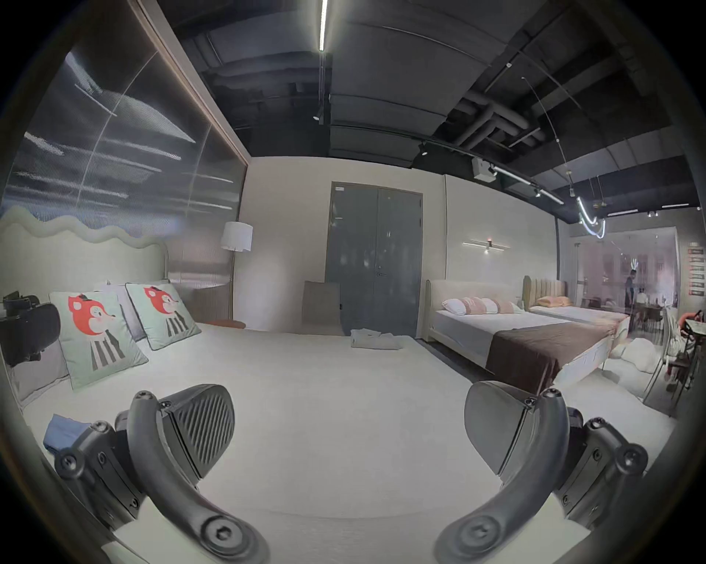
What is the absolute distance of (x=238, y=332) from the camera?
4.062 feet

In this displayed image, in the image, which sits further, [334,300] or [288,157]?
[288,157]

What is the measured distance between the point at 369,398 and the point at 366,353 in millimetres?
437

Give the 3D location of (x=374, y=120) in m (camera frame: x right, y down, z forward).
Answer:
(0.253, -1.949, 2.006)

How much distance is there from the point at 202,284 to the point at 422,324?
3101 millimetres

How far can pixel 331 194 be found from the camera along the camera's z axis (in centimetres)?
293.2

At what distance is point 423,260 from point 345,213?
1400 mm

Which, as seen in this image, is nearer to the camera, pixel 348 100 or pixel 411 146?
pixel 348 100

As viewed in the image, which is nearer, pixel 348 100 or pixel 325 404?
pixel 325 404

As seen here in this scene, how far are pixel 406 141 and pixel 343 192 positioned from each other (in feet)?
3.902

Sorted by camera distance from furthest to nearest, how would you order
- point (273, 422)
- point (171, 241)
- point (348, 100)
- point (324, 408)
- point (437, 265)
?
point (437, 265) → point (348, 100) → point (171, 241) → point (324, 408) → point (273, 422)

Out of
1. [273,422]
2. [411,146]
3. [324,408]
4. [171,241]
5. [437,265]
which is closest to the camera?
[273,422]

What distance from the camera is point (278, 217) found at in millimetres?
2854

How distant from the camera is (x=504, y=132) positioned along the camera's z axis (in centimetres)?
253.5

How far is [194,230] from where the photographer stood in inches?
68.40

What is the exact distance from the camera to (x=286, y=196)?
9.368 ft

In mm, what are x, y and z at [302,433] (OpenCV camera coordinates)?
(-134, 394, 448)

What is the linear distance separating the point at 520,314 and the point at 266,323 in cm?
381.3

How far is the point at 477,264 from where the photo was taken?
3.207 metres

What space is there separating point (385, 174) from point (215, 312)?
10.402ft

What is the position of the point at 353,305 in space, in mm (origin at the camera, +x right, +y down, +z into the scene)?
(8, 328, 3036)

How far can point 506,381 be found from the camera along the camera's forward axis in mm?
1286

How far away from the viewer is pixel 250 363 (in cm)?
82.2
